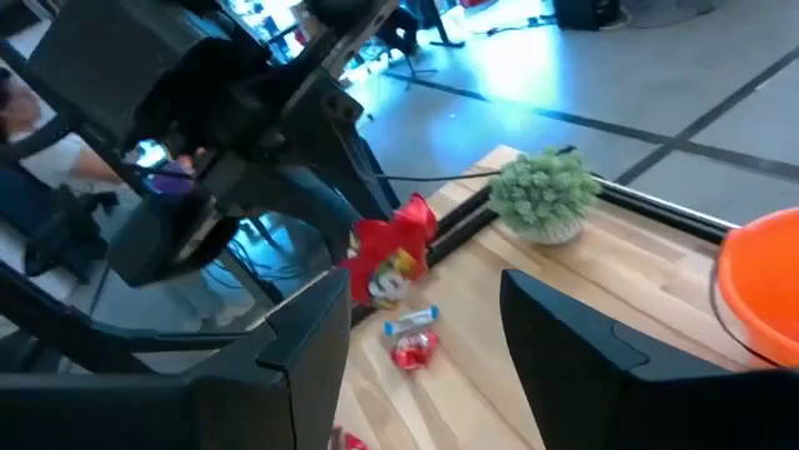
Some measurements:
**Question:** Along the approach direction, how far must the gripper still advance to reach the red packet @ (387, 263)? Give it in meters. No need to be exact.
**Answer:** 0.05

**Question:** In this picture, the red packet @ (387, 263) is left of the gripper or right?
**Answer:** left

